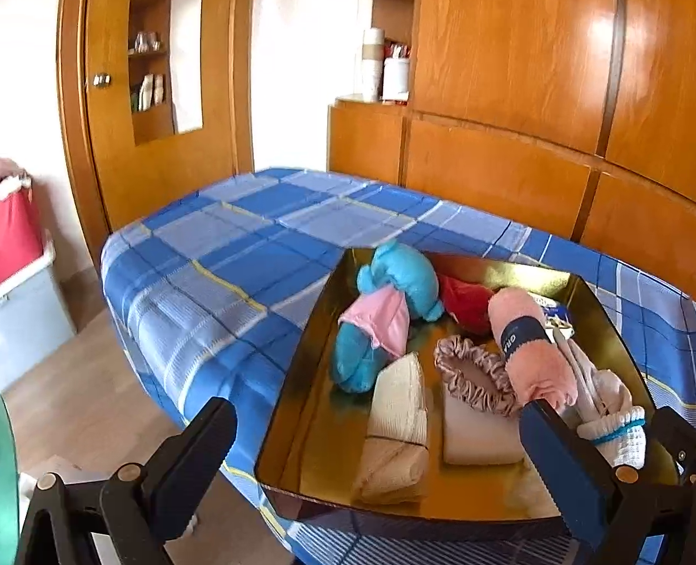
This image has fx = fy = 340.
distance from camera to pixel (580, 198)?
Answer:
48.7cm.
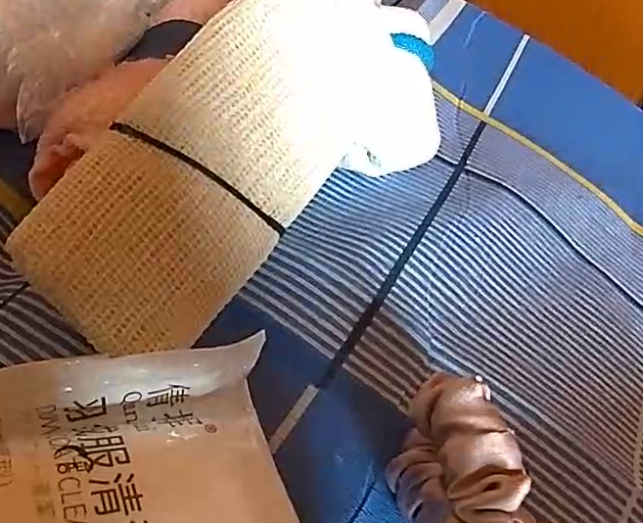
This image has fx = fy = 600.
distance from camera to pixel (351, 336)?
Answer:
15.5cm.
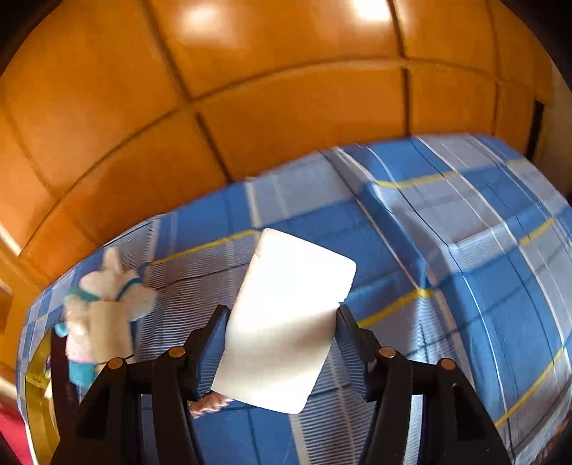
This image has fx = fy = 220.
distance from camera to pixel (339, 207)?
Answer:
26.9cm.
